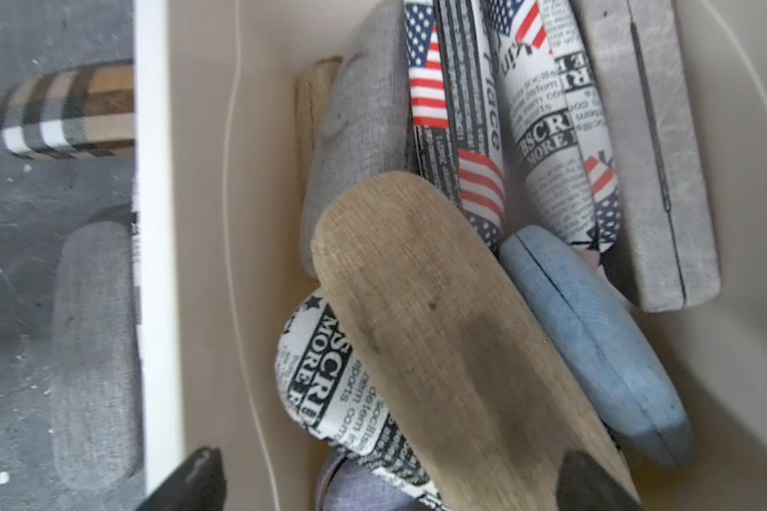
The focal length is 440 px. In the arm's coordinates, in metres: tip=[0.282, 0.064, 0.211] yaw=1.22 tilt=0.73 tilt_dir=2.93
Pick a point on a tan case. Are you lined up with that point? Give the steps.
Tan case: at (445, 341)
Spot straight below the gripper: (416, 432)
Error right in the image ≈ 0.009 m
Error up in the image ≈ 0.026 m
Image right, in the arm's axes = (cos(yaw), sin(yaw)) = (cos(1.22), sin(1.22)) = (0.344, 0.939)
Image up, in the arm's axes = (-sin(yaw), cos(yaw)) = (-0.939, 0.344)
Move = error right × image right + error up × image up = 0.009 × (0.344, 0.939) + 0.026 × (-0.939, 0.344) = (-0.021, 0.017) m
Target = tip + move = (0.282, 0.064) + (-0.021, 0.017) = (0.261, 0.081) m
Distance to move = √((-0.021)² + 0.017²) = 0.027 m
Lined up (within 0.02 m)? 0.027 ≥ 0.02, so no
